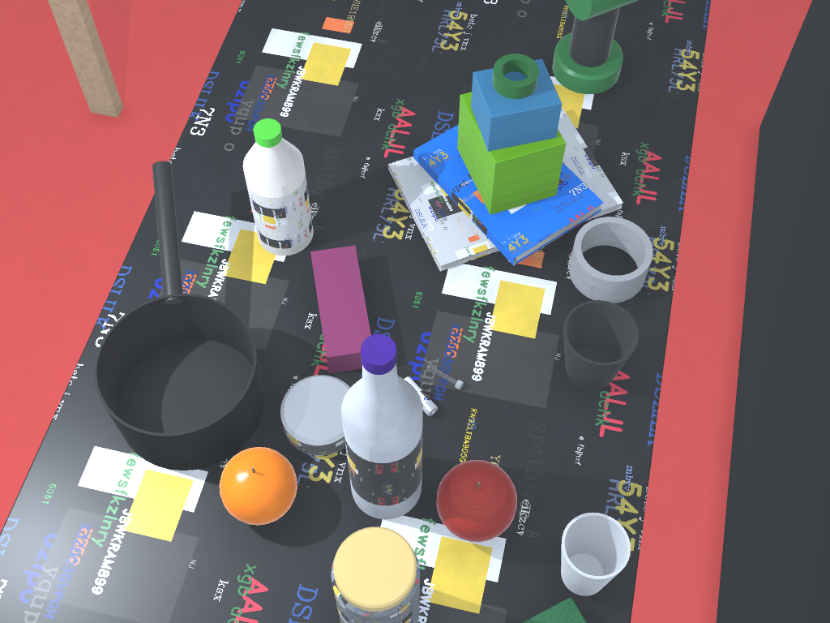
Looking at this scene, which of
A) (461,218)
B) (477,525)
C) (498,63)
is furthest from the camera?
(461,218)

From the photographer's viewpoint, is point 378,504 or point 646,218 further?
point 646,218

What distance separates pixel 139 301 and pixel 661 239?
63.9 centimetres

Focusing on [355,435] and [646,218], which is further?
[646,218]

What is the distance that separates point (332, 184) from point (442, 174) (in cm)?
14.2

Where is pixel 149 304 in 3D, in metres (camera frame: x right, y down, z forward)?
(-0.289, -0.007, 1.158)

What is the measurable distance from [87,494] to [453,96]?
69.8 cm

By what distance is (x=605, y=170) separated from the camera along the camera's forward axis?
137.1 centimetres

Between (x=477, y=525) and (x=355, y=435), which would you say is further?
(x=477, y=525)

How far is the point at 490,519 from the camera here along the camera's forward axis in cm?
106.1

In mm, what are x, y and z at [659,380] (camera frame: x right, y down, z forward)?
(279, 79, 1214)

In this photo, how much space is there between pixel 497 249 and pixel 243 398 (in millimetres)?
383

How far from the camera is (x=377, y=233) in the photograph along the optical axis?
1320mm

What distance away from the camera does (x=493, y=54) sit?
147.7cm

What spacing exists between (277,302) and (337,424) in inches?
7.72

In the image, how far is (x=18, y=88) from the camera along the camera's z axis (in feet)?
8.839

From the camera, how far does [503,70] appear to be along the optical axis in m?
1.197

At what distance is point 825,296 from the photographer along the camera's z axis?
1.686 meters

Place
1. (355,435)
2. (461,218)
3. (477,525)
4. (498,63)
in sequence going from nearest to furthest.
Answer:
(355,435)
(477,525)
(498,63)
(461,218)

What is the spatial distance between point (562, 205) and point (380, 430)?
18.61 inches

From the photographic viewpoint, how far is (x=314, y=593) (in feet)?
3.566

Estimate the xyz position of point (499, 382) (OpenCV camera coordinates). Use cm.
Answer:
(9.7, 8.1, 121.2)

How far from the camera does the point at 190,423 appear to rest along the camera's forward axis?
1181 millimetres
